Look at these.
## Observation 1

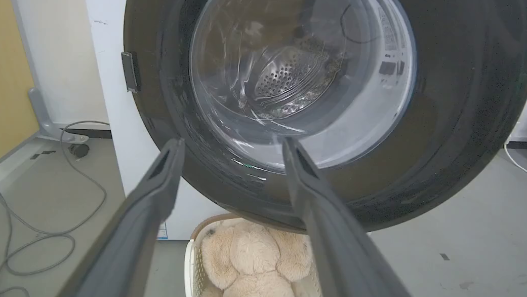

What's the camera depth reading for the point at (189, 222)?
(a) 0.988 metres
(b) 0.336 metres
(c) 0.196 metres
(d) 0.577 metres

d

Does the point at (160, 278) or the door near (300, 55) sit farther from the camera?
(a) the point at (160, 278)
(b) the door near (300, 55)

a

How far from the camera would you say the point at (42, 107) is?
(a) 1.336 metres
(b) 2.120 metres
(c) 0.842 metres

c

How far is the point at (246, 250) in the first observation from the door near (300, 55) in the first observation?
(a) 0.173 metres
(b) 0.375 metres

b

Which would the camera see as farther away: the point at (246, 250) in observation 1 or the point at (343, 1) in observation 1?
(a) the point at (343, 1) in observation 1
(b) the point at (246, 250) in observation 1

b

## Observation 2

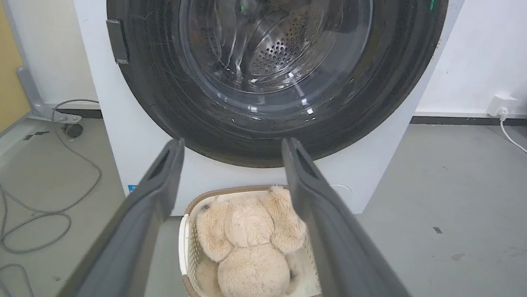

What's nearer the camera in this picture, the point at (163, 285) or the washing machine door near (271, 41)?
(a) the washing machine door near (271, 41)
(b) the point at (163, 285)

a

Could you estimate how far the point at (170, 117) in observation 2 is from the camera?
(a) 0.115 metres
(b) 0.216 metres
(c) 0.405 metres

c

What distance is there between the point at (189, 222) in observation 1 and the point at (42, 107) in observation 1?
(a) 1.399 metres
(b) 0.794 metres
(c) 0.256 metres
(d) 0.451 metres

b

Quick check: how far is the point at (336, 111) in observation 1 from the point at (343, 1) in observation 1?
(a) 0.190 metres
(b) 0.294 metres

a

